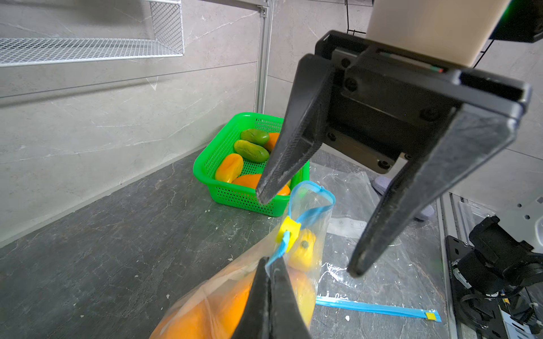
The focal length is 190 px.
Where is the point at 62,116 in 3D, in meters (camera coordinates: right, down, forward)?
(-0.409, -0.084, 0.372)

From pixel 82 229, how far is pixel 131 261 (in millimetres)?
136

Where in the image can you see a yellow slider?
(289,234)

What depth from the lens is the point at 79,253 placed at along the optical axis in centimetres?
34.6

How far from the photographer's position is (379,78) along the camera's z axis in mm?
91

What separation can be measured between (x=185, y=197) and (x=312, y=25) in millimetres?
659

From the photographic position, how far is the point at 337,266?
0.385 meters

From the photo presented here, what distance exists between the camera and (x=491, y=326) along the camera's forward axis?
0.324 metres

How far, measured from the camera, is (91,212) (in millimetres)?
413

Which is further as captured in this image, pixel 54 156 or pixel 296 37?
pixel 296 37

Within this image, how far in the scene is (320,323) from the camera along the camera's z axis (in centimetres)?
30.8

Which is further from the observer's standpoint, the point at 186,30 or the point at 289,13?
the point at 289,13

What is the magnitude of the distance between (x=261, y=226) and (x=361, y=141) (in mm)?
356

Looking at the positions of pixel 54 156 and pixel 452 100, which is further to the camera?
pixel 54 156

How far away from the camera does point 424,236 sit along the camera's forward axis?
0.470 meters

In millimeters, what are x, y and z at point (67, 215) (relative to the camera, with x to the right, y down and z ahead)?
(-430, 106, 400)

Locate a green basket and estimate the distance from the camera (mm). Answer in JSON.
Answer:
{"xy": [206, 164], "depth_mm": 460}

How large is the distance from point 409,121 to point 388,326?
376 millimetres

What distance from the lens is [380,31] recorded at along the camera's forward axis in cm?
10.6
